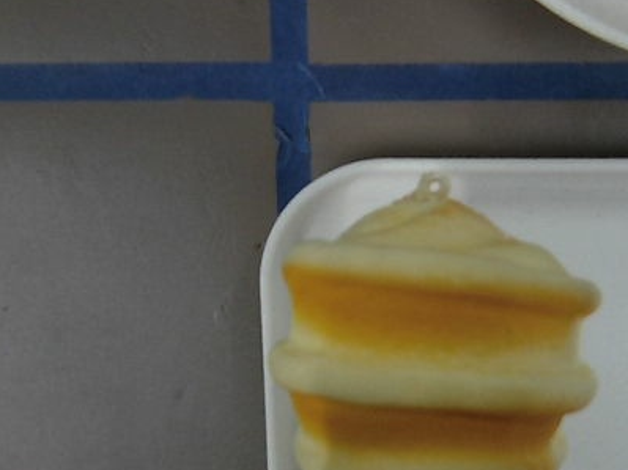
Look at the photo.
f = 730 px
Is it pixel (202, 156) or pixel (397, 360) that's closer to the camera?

Pixel (397, 360) is in front.

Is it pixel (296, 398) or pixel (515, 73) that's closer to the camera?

Pixel (296, 398) is in front.

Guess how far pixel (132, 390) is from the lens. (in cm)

Depth: 22.4 cm.

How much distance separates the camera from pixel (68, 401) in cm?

Approximately 22.6 cm.

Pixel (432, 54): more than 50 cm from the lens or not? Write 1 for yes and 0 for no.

0

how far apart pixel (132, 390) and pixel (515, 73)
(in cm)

Straight line: 14.5 cm.

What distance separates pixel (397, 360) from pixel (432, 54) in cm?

~10.5 cm

